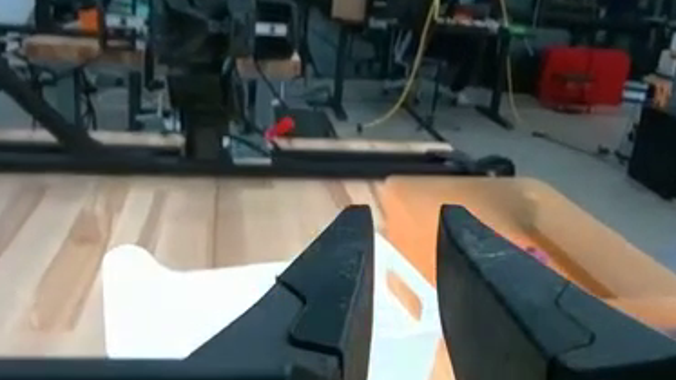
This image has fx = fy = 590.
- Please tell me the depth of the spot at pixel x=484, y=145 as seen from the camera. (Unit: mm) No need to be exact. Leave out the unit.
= 4132
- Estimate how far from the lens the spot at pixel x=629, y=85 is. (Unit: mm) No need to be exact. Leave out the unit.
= 5223
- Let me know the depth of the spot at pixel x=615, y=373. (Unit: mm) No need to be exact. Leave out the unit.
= 53
